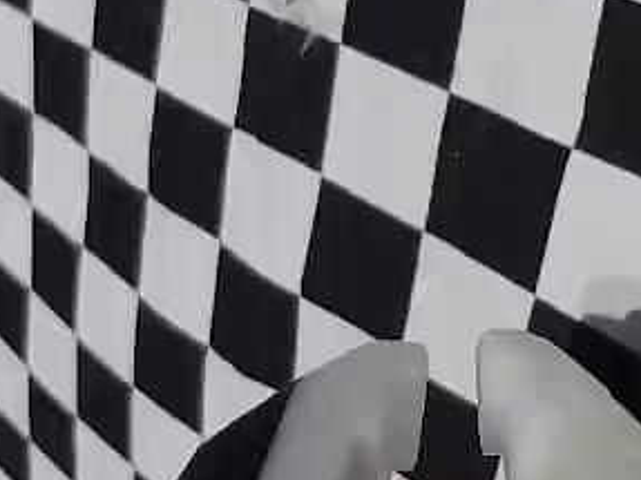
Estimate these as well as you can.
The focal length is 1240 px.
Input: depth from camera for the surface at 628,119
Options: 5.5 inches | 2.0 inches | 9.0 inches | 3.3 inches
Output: 5.5 inches
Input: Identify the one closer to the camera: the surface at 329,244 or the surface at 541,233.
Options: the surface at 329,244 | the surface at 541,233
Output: the surface at 541,233
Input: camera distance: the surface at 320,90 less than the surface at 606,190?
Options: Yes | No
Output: No
